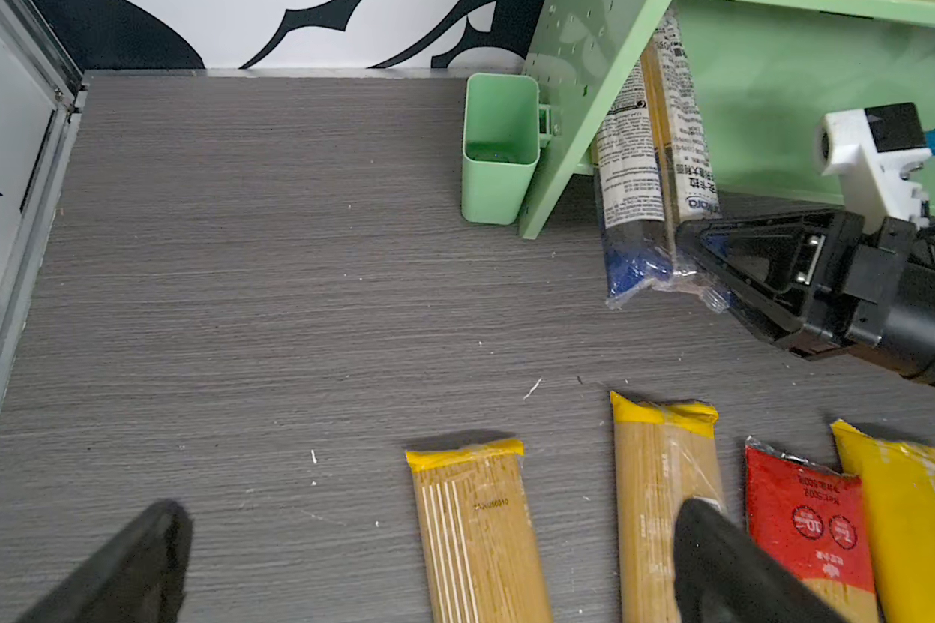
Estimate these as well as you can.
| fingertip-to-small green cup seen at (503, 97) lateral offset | right 8 cm |
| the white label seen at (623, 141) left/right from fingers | right 15 cm |
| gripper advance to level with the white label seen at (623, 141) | 30 cm |
